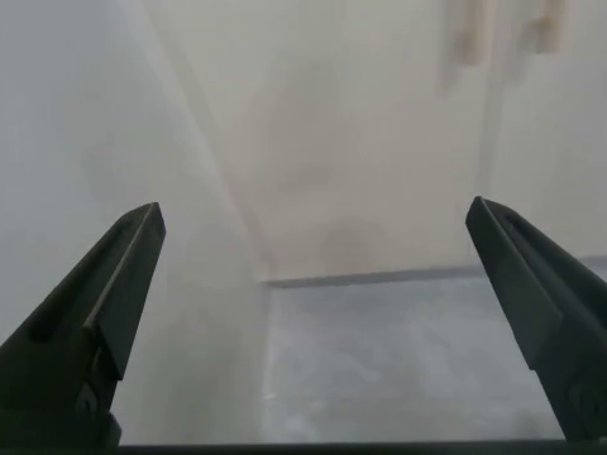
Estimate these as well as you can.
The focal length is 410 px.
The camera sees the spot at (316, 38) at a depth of 19 inches.
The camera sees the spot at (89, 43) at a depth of 17 inches.
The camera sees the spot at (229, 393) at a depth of 27 inches.
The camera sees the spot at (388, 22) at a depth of 19 inches.
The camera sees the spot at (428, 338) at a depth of 34 inches.
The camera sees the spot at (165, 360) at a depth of 20 inches.
